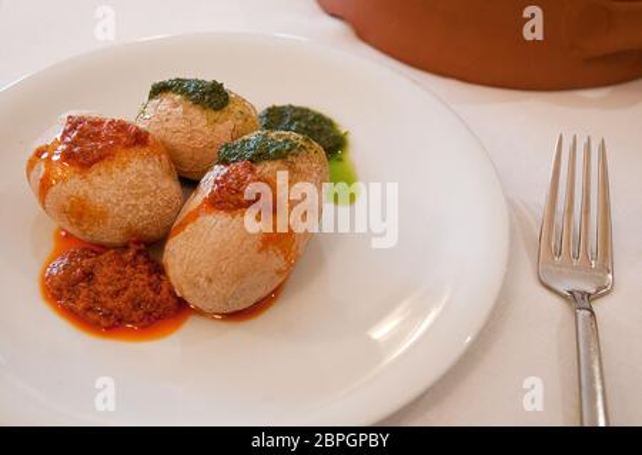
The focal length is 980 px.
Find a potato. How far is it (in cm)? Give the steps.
Location: (224, 234)
Opposite edges: (193, 305), (296, 134)
Size in pixels = sqrt((296 - 193)^2 + (305 - 134)^2) = 200 px
True size ≈ 7.0 cm
Depth = focal length * true size / size in pixels = 980 * 7.0 / 200 = 34.3 cm
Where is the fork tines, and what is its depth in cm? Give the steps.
Location: (565, 236)
Opposite edges: (575, 136), (577, 263)
Size in pixels = sqrt((577 - 575)^2 + (263 - 136)^2) = 127 px
True size ≈ 4.8 cm
Depth = focal length * true size / size in pixels = 980 * 4.8 / 127 = 37.0 cm
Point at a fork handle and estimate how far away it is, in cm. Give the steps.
Location: (589, 364)
Opposite edges: (582, 294), (597, 425)
Size in pixels = sqrt((597 - 582)^2 + (425 - 294)^2) = 132 px
True size ≈ 4.4 cm
Depth = focal length * true size / size in pixels = 980 * 4.4 / 132 = 32.7 cm
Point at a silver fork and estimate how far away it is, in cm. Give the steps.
Location: (579, 267)
Opposite edges: (574, 136), (591, 424)
Size in pixels = sqrt((591 - 574)^2 + (424 - 136)^2) = 289 px
True size ≈ 10.7 cm
Depth = focal length * true size / size in pixels = 980 * 10.7 / 289 = 36.3 cm
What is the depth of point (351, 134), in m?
0.428
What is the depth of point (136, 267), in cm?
35.9
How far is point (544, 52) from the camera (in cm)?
44.1
